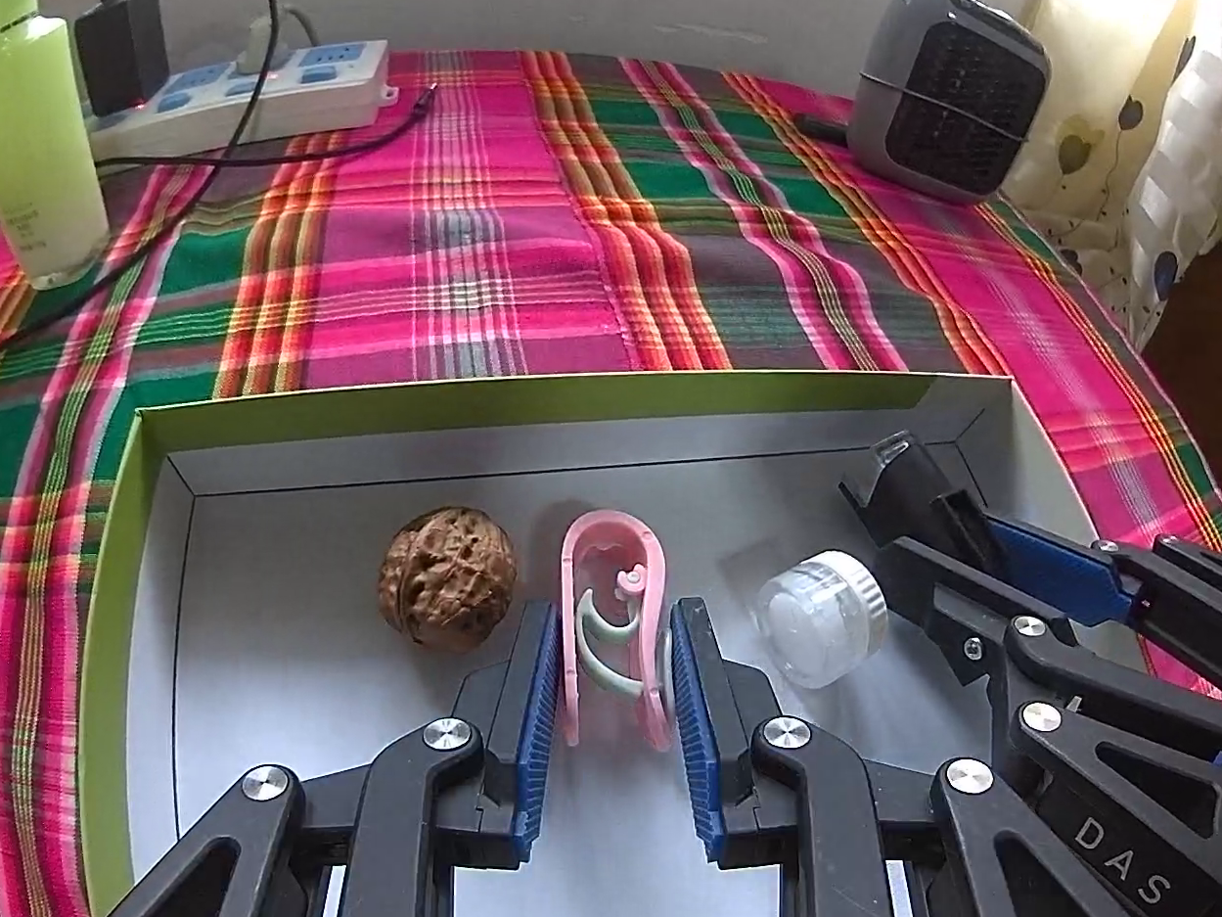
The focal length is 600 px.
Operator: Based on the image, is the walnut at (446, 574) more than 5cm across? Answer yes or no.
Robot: no
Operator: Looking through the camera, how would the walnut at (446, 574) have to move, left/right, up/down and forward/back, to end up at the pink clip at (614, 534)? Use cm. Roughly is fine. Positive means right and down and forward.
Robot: (3, -1, 2)
